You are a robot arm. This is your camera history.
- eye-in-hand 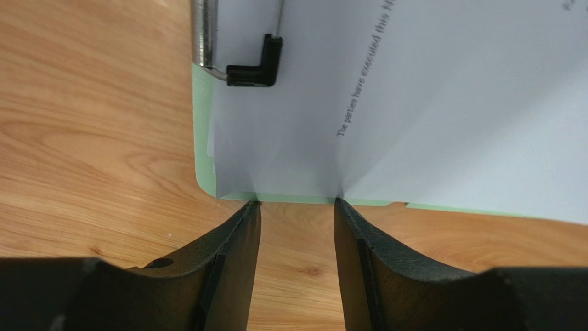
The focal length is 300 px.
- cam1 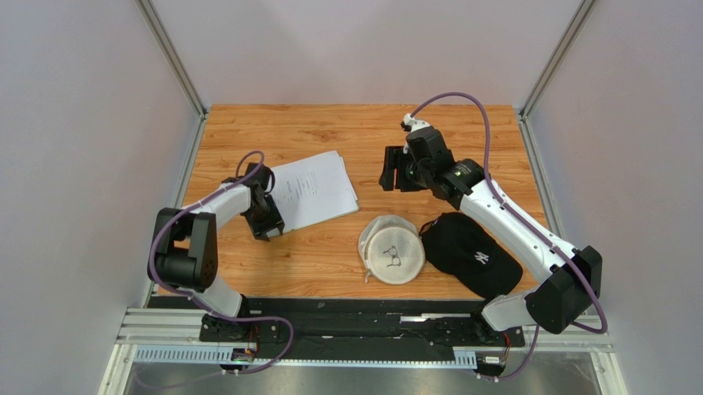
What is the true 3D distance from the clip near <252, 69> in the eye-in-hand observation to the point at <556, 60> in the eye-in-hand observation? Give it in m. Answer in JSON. {"estimate_m": 0.113}
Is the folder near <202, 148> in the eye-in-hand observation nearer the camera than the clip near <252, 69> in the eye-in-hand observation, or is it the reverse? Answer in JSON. {"estimate": "clip"}
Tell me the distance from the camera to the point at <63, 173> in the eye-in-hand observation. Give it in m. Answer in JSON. {"estimate_m": 0.130}
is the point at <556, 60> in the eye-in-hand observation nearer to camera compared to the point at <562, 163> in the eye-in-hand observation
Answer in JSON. {"estimate": true}
